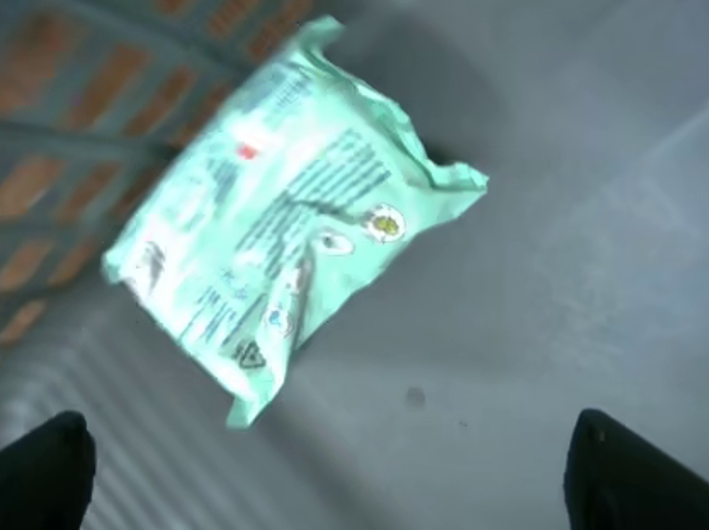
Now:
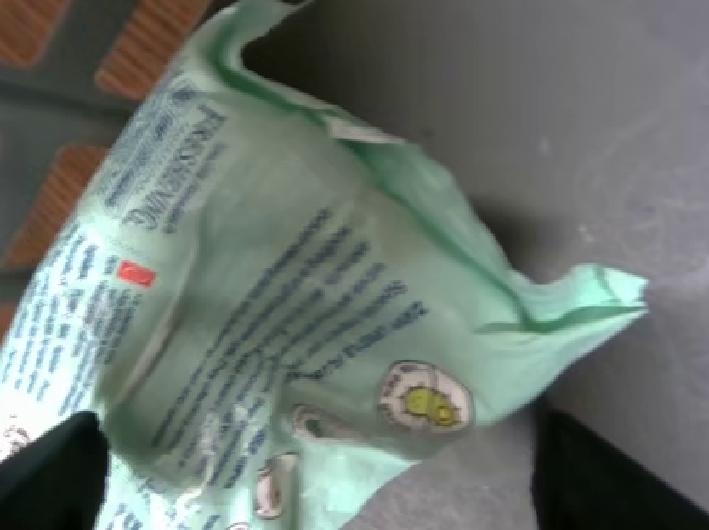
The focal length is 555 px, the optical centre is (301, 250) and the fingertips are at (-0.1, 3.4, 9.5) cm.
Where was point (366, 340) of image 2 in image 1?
[361, 192]
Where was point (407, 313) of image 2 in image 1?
[382, 176]
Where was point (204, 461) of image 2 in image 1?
[263, 262]
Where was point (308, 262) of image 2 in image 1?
[340, 151]
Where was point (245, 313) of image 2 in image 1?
[302, 177]
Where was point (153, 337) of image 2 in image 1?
[249, 188]
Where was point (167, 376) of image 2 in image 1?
[251, 211]
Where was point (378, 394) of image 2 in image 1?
[362, 221]
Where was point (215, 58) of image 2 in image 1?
[307, 49]
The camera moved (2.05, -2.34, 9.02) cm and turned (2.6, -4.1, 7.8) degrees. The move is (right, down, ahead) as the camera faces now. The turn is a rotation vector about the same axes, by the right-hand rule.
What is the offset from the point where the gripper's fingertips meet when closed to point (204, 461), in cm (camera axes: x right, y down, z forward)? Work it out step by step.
In image 1: (263, 262)
Lens distortion: small
Without the rotation = (263, 262) rotated by (-2.6, 4.1, -7.8) degrees = (306, 289)
Disparity in y = 289 − 461 = -172 px
Pixels from centre = 289 − 250 = 39 px
Depth = (focal length × move down − pixels from centre × move ahead) ÷ disparity = (555 × (-2.34) − 39 × 9.02) ÷ (-172) = (-1298.7 − 351.78) ÷ (-172) = -1650.48 ÷ (-172) = 9.6 cm
Right of the camera = (x − centre x) × depth ÷ focal length = (204 − 301) × 9.6 ÷ 555 = -1.7 cm
Down from the camera = (y − centre y) × depth ÷ focal length = (461 − 250) × 9.6 ÷ 555 = 3.6 cm
Offset = (right, down, depth) − fingertips = (-1.7, 3.6, 9.6) − (-0.1, 3.4, 9.5) = (-1.6, 0.2, 0.1) cm
Would closing now pinch that exact spot? yes
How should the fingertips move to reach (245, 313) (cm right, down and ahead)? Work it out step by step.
In image 1: (302, 177)
Lens distortion: small
Without the rotation = (302, 177) rotated by (-2.6, 4.1, -7.8) degrees = (333, 200)
Disparity in y = 200 − 313 = -113 px
Pixels from centre = 200 − 250 = -50 px
Depth = (focal length × move down − pixels from centre × move ahead) ÷ disparity = (555 × (-2.34) − (-50) × 9.02) ÷ (-113) = (-1298.7 − (-451)) ÷ (-113) = -847.7 ÷ (-113) = 7.5 cm
Right of the camera = (x − centre x) × depth ÷ focal length = (245 − 301) × 7.5 ÷ 555 = -0.8 cm
Down from the camera = (y − centre y) × depth ÷ focal length = (313 − 250) × 7.5 ÷ 555 = 0.9 cm
Offset = (right, down, depth) − fingertips = (-0.8, 0.9, 7.5) − (-0.1, 3.4, 9.5) = (-0.7, -2.5, -2.0) cm
Would closing now pinch that exact spot? no
